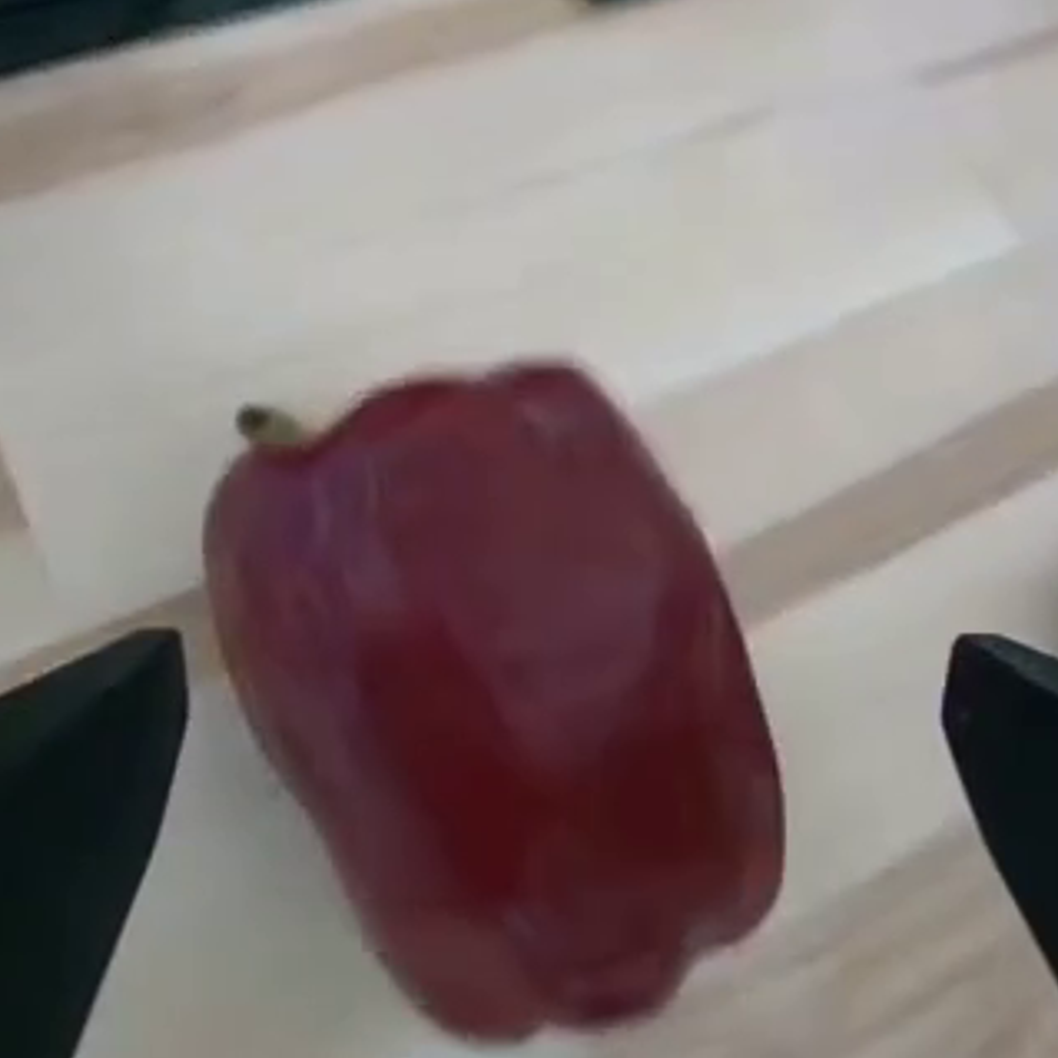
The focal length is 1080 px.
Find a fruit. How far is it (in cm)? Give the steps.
Location: (485, 655)
Edge pixels: (410, 383), (589, 1025)
Size in pixels = √((589 − 410)² + (1025 − 383)²) = 666 px
Actual size ≈ 7.9 cm
Distance = focal length × actual size / size in pixels = 1080 × 7.9 / 666 = 12.8 cm
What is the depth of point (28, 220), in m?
0.184
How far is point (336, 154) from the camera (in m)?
0.199
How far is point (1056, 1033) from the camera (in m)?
0.169
